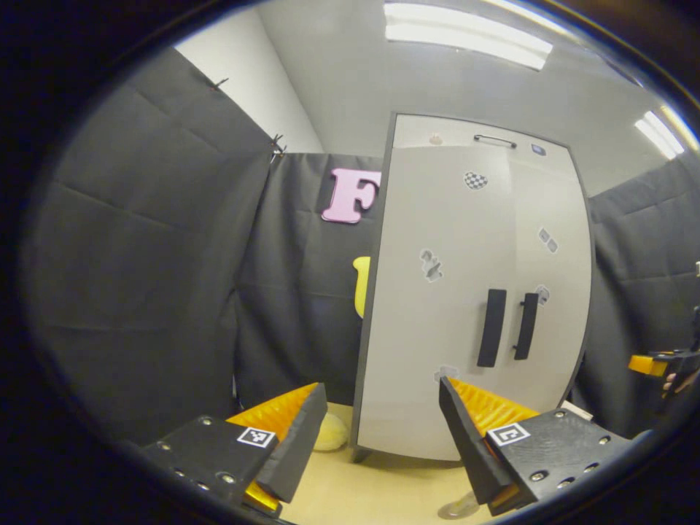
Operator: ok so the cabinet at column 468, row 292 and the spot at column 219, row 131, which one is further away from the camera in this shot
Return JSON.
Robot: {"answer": "spot at column 219, row 131"}
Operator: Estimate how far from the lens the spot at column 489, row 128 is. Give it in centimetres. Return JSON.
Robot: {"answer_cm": 46.7}
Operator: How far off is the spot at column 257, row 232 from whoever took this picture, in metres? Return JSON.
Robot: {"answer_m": 1.062}
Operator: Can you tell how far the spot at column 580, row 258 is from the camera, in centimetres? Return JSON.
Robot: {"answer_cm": 35.3}
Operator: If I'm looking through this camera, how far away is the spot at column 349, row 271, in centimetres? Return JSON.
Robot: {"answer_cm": 102.9}
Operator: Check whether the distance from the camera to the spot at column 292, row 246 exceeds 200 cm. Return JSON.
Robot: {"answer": false}
